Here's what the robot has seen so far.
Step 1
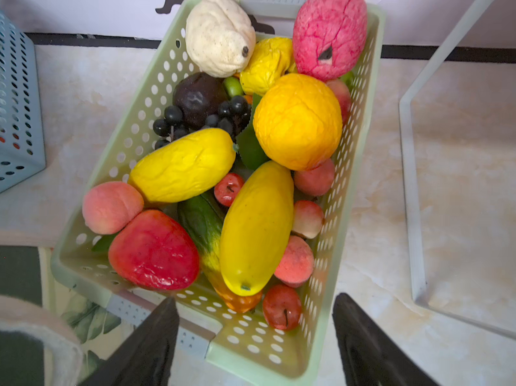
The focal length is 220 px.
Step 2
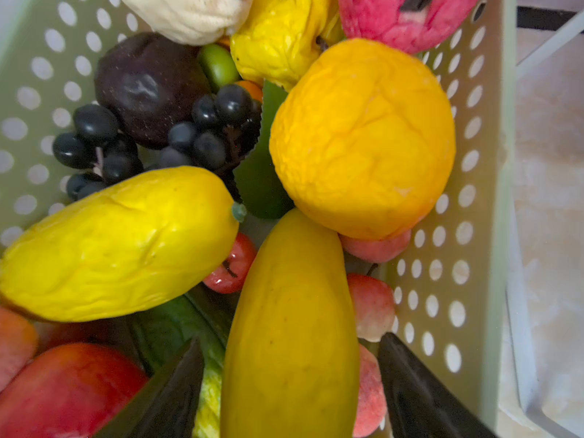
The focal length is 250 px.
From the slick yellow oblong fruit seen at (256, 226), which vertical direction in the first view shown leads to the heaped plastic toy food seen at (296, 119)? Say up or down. Up.
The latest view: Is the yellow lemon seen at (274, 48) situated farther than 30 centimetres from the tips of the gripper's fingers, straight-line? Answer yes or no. No.
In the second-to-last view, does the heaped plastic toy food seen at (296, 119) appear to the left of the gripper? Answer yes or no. No.
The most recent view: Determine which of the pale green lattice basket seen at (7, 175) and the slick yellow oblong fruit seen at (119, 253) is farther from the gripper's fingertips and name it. The pale green lattice basket.
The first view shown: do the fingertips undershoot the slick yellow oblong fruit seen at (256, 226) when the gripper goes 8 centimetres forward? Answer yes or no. No.
